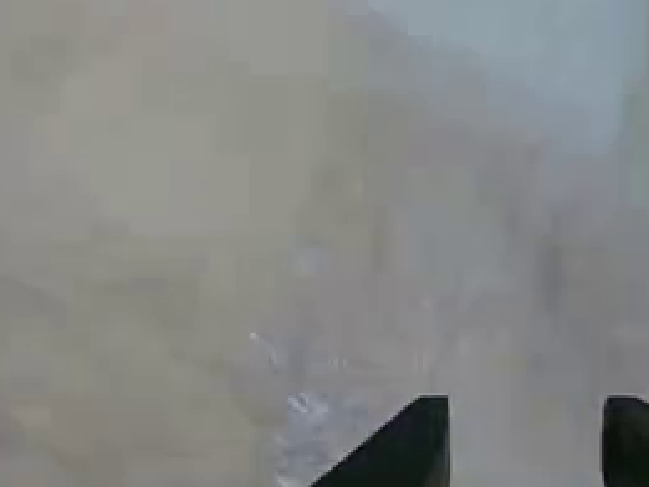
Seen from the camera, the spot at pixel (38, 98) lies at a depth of 20.8 cm.
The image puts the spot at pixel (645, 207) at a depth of 21.5 cm.
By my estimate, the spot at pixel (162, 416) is 17.6 cm from the camera.
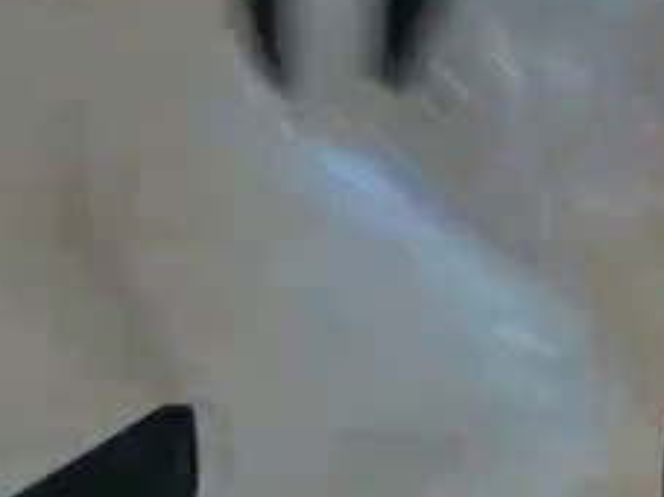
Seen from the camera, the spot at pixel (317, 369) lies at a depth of 20.2 cm.
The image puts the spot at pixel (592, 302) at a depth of 20.5 cm.
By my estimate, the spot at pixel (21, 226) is 21.4 cm from the camera.
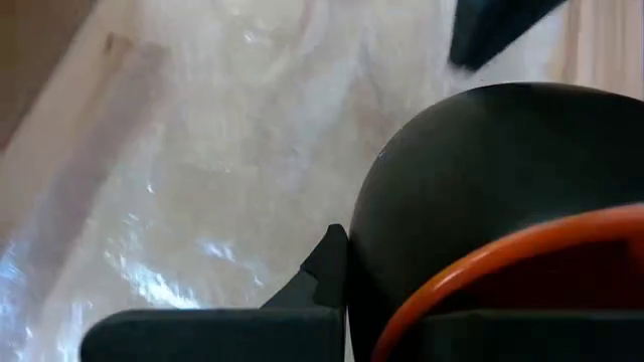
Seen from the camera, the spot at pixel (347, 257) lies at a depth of 8.2 cm.
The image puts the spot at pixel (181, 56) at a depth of 25.4 cm.
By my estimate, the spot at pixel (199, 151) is 23.5 cm from the camera.
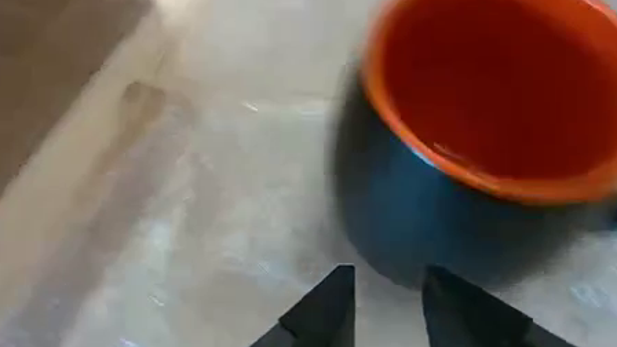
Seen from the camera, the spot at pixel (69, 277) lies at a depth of 21.5 cm.
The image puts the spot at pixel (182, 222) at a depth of 22.6 cm.
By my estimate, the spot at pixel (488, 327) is 6.8 cm from the camera.
